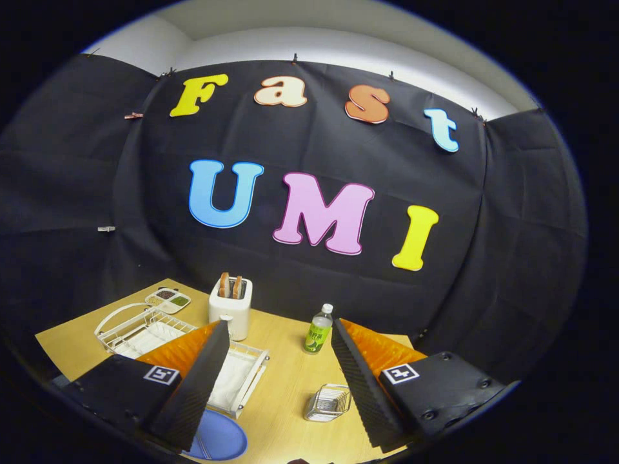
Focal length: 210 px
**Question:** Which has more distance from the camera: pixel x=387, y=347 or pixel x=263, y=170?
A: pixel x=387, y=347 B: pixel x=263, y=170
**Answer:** B

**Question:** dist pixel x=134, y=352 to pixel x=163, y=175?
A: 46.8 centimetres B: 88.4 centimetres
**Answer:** B

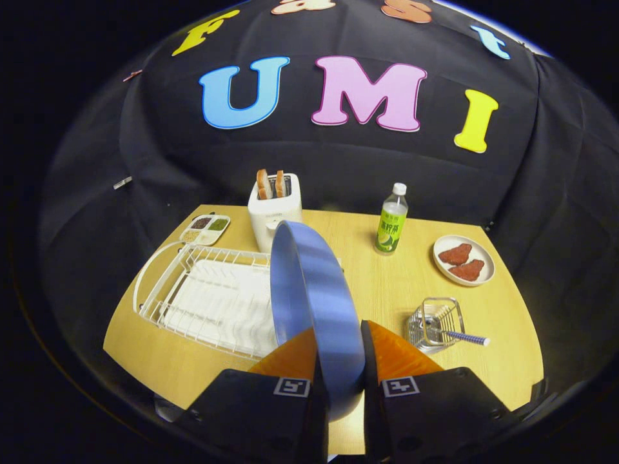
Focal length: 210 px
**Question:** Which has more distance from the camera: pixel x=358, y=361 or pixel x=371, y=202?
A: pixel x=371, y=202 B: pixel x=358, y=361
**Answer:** A

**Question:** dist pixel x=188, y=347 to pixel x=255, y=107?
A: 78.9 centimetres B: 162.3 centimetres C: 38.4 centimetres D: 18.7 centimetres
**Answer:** A

